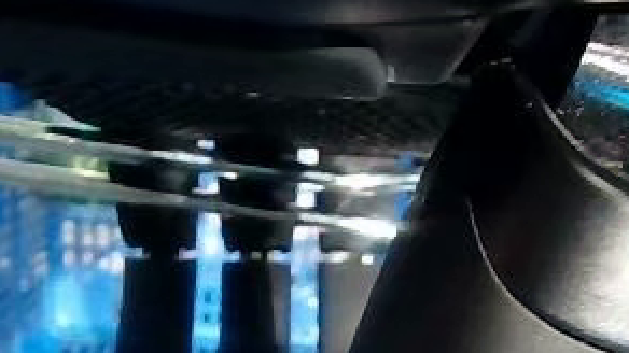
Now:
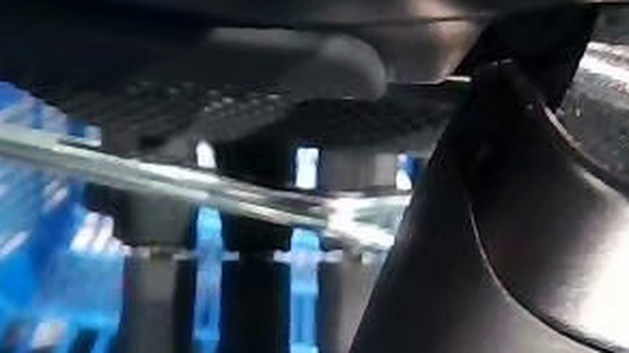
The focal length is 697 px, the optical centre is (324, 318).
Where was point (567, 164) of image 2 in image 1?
on the gripper
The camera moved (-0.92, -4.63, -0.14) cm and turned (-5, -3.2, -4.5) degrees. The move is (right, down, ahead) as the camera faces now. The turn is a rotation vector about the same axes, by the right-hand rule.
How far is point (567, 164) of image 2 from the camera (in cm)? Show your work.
Same point in image 1: it moves with the camera, so can't triangulate
Depth ≈ 6.0 cm
